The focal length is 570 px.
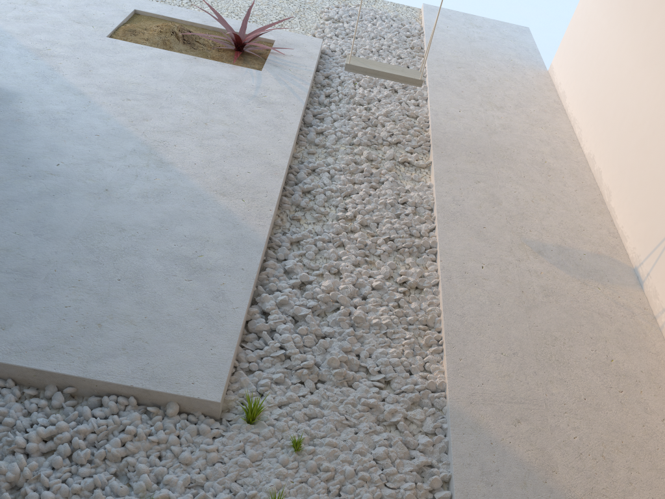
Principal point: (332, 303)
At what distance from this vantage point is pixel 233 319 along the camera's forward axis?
2.21m

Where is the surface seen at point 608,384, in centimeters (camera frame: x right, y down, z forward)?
(116, 34, 242)

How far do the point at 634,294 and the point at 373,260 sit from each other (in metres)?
1.34

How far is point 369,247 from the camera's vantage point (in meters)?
2.81

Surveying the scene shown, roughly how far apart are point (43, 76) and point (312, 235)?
6.02ft

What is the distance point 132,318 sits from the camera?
2128mm

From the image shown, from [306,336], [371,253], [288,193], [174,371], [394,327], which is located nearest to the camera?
[174,371]

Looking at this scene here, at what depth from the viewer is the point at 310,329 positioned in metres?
2.34

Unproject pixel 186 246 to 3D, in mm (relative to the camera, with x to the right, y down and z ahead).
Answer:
(-626, -244, 2453)

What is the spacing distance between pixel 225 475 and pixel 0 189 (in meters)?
1.65

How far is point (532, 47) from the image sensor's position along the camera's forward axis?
5.26m

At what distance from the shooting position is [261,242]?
8.41ft

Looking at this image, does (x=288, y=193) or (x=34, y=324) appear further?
(x=288, y=193)

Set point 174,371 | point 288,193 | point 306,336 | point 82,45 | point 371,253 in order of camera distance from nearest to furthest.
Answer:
1. point 174,371
2. point 306,336
3. point 371,253
4. point 288,193
5. point 82,45

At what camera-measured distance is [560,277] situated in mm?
2878

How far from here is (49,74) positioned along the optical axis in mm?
3252

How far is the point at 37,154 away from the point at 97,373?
1361mm

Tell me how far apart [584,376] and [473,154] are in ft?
5.70

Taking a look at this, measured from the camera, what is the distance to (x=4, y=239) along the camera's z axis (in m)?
2.29

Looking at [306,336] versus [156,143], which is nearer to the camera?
[306,336]

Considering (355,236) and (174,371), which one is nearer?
(174,371)

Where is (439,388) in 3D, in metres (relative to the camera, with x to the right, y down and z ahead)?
(0.42, 0.33, 2.26)

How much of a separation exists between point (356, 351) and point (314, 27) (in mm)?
3470
